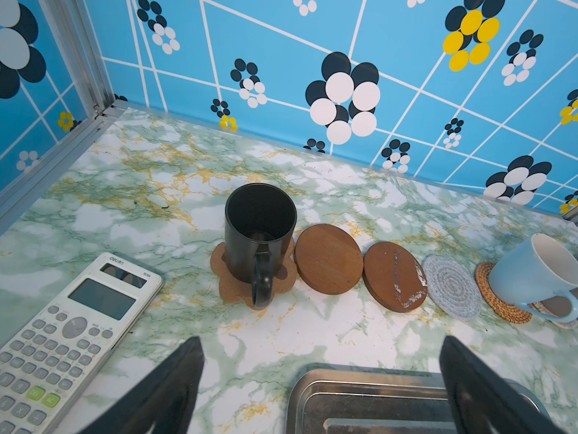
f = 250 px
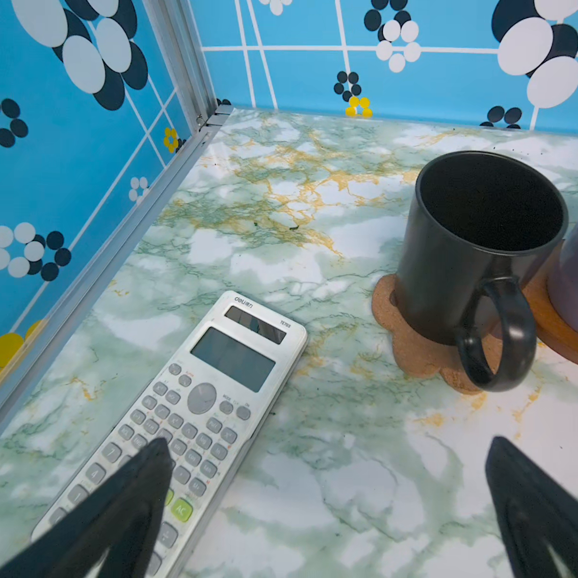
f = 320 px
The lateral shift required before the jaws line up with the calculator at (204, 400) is 3.0 in left.
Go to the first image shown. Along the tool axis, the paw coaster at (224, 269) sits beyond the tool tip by 7.8 in.
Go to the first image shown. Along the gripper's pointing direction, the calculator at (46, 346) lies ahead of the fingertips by 3.7 in.
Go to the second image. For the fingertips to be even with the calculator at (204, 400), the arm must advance 3.6 in.
